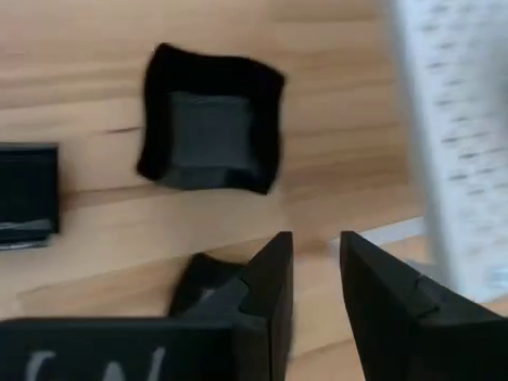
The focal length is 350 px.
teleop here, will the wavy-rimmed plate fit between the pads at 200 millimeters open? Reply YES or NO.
YES.

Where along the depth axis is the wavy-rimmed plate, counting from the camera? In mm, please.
I'd say 253 millimeters.

